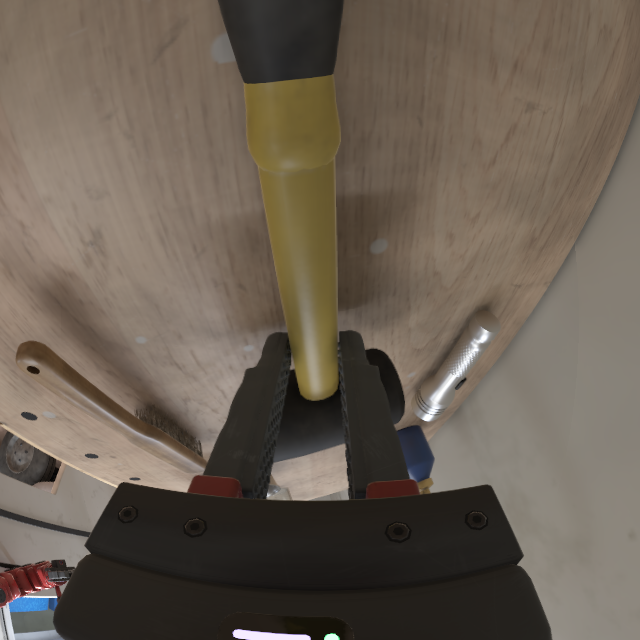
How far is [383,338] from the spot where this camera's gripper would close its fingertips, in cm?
12.8

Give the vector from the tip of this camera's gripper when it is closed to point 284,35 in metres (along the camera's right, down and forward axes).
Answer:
(-0.005, -0.078, -0.113)

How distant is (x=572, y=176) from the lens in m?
0.19

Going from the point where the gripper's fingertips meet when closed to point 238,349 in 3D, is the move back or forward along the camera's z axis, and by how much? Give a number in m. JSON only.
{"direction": "forward", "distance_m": 0.068}

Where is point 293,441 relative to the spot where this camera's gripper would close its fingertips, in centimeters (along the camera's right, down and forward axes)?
(-1.3, 5.8, 1.7)

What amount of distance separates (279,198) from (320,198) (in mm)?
12

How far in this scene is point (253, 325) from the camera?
22.0cm

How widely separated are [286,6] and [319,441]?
0.656 feet

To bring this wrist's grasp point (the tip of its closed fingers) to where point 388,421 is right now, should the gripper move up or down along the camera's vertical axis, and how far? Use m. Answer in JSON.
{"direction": "down", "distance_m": 0.017}

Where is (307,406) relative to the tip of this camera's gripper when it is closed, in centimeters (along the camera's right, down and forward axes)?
(-0.5, 3.7, 1.9)

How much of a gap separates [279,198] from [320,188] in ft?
0.04

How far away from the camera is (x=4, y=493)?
0.58 metres

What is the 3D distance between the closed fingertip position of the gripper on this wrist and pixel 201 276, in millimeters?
74

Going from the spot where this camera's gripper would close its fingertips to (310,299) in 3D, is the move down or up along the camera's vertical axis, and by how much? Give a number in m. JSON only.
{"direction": "up", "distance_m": 0.021}

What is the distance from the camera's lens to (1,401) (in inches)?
7.64

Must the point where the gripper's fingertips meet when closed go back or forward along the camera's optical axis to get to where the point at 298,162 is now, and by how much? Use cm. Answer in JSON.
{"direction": "back", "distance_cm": 8.5}

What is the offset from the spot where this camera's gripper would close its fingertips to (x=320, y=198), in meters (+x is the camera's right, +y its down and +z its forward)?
(0.003, -0.050, -0.073)

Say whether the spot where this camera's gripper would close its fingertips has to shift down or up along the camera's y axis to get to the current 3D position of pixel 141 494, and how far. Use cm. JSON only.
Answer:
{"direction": "down", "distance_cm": 2.3}

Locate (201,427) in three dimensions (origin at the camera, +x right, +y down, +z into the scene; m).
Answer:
(-0.125, 0.113, 0.320)

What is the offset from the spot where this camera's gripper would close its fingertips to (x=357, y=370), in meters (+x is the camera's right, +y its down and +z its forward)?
(0.017, 0.006, -0.043)
